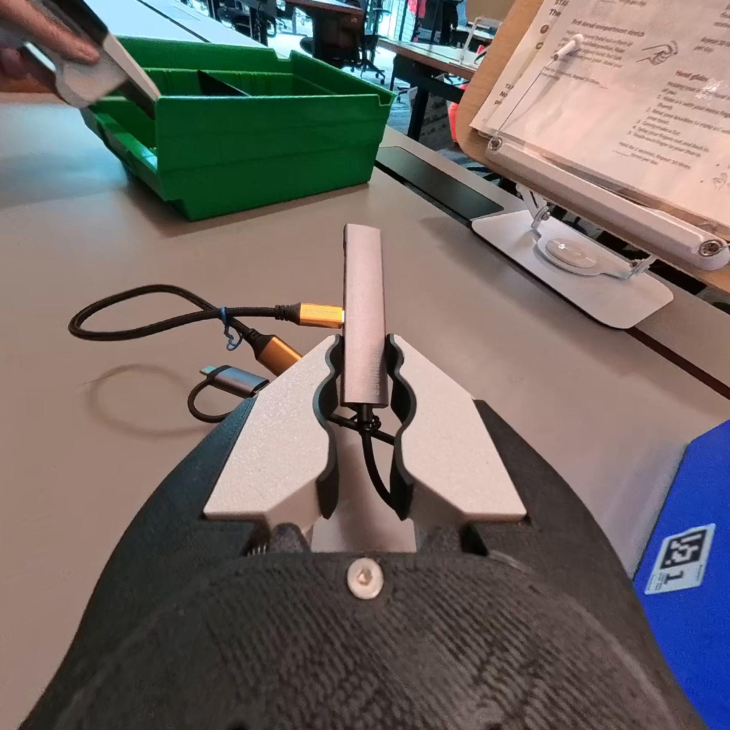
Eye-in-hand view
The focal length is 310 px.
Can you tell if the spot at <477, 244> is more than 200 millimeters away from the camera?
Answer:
Yes
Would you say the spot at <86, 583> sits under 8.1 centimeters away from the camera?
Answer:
No
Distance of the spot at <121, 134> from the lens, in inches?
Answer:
Looks like 11.8 inches.
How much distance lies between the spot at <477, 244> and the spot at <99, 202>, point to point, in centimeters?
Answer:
Roughly 41.8 centimeters in a straight line.
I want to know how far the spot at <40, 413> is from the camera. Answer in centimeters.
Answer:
Roughly 17.3 centimeters.
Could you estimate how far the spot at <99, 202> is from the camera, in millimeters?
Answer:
I'd say 309 millimeters.
